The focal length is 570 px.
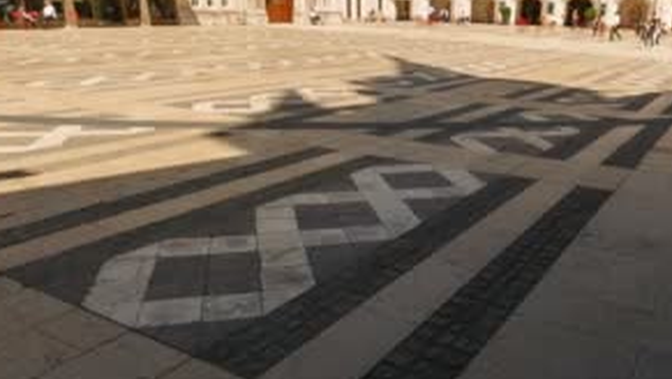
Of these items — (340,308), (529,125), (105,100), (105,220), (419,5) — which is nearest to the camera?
(340,308)

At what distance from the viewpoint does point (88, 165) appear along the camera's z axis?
7.25m

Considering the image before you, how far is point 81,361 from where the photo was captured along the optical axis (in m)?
3.36

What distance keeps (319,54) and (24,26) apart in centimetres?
1826

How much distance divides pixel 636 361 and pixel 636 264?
1.45m

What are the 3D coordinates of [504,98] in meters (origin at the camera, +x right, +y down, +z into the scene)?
(3.84, -2.02, 12.61)

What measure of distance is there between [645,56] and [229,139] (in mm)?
22653

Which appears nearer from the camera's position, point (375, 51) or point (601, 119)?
point (601, 119)

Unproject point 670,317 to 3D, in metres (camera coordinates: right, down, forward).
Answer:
(2.23, 0.85, 3.47)

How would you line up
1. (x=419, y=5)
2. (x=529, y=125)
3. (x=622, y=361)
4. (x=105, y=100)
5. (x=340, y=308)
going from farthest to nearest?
(x=419, y=5), (x=105, y=100), (x=529, y=125), (x=340, y=308), (x=622, y=361)

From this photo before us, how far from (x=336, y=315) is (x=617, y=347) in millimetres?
1774

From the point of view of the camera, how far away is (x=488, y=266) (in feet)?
14.3

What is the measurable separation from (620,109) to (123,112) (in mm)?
9379

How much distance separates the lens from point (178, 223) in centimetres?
544

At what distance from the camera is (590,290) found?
390cm

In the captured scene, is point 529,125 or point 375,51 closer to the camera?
point 529,125

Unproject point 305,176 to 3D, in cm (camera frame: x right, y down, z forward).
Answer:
(-29, -13, 678)

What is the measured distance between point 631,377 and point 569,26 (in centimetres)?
5025

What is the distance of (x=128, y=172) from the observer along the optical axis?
6.97m

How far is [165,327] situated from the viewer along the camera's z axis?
12.2 feet

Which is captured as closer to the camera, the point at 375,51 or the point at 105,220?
the point at 105,220

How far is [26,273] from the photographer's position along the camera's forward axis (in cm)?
450

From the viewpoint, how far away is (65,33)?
30.0 metres
